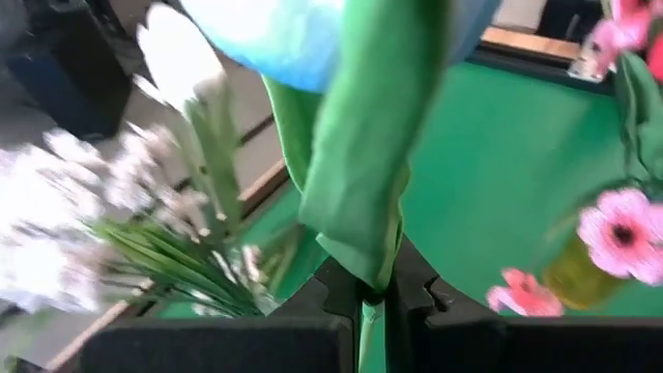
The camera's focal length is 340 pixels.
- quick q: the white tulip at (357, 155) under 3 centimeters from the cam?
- No
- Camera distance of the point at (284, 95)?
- 6.9 centimeters
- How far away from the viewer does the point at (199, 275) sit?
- 19.3 centimeters
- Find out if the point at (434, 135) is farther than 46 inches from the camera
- No
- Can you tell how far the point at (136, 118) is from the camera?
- 217.0 centimeters
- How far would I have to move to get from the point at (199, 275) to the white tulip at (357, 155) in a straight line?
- 16.3 centimeters
